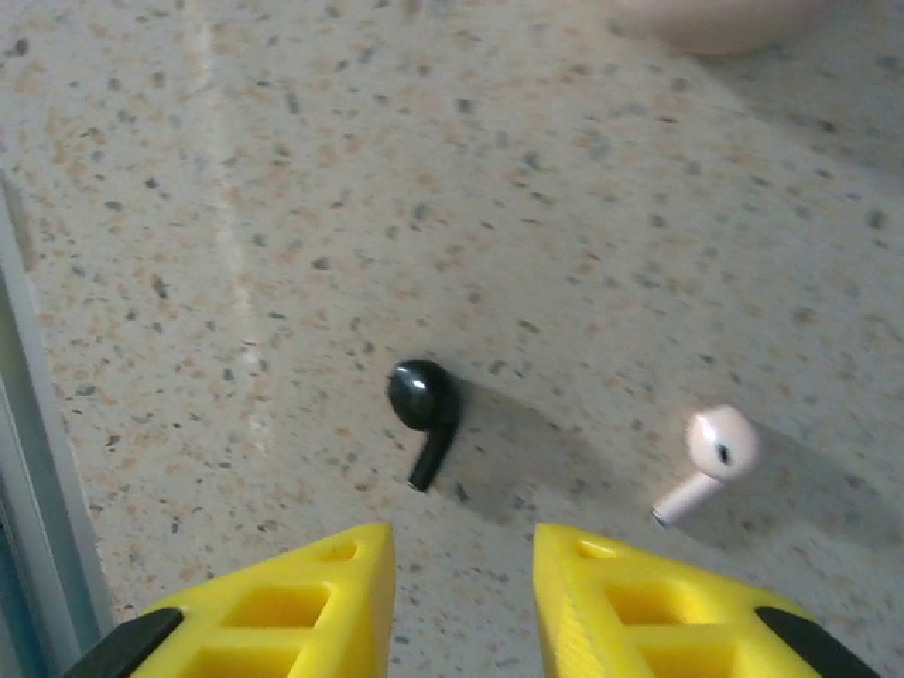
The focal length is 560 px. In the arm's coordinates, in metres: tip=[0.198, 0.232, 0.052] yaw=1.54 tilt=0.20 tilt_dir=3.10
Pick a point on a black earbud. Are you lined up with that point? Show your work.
Black earbud: pixel (424, 407)
Going straight down, the gripper lands at: (460, 444)
Error right in the image ≈ -0.007 m
Error up in the image ≈ 0.013 m
Image right, in the arm's axes = (cos(yaw), sin(yaw)) = (cos(1.54), sin(1.54)) = (0.031, 1.000)
Image up, in the arm's axes = (-sin(yaw), cos(yaw)) = (-1.000, 0.031)
Move = error right · image right + error up · image up = -0.007 · (0.031, 1.000) + 0.013 · (-1.000, 0.031) = (-0.013, -0.007) m
Goal = tip + move = (0.198, 0.232) + (-0.013, -0.007) = (0.185, 0.225) m
Distance to move = √((-0.013)² + (-0.007)²) = 0.015 m
Lined up (within 0.02 m)? 0.015 < 0.02, so yes
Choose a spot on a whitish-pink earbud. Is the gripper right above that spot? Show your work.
Whitish-pink earbud: pixel (706, 455)
Going straight down, the gripper lands at: (460, 444)
Error right in the image ≈ 0.055 m
Error up in the image ≈ 0.002 m
Image right, in the arm's axes = (cos(yaw), sin(yaw)) = (cos(1.54), sin(1.54)) = (0.031, 1.000)
Image up, in the arm's axes = (-sin(yaw), cos(yaw)) = (-1.000, 0.031)
Move = error right · image right + error up · image up = 0.055 · (0.031, 1.000) + 0.002 · (-1.000, 0.031) = (0.000, 0.055) m
Goal = tip + move = (0.198, 0.232) + (0.000, 0.055) = (0.198, 0.287) m
Distance to move = √(0.000² + 0.055²) = 0.055 m
Lined up (within 0.02 m)? 0.055 ≥ 0.02, so no
